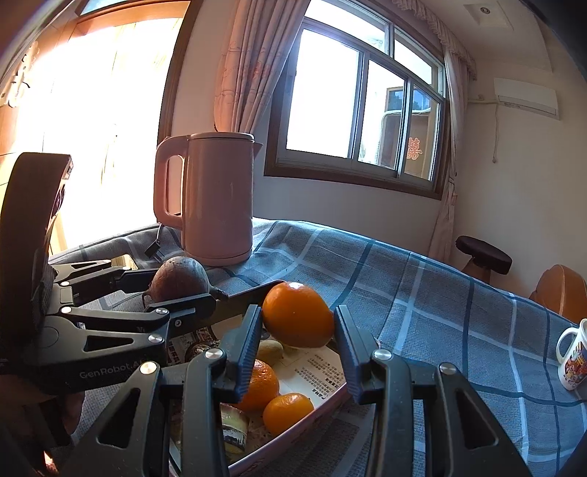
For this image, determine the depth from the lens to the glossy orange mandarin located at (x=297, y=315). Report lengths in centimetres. 10.8
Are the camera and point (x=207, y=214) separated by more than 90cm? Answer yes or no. no
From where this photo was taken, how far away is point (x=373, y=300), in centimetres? 32.7
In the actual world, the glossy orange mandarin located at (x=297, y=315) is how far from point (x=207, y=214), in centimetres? 31.2
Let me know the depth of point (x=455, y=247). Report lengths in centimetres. 199.3
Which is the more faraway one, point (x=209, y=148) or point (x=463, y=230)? point (x=463, y=230)
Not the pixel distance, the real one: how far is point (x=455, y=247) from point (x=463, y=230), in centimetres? 21.7
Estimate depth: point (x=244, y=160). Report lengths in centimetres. 35.6
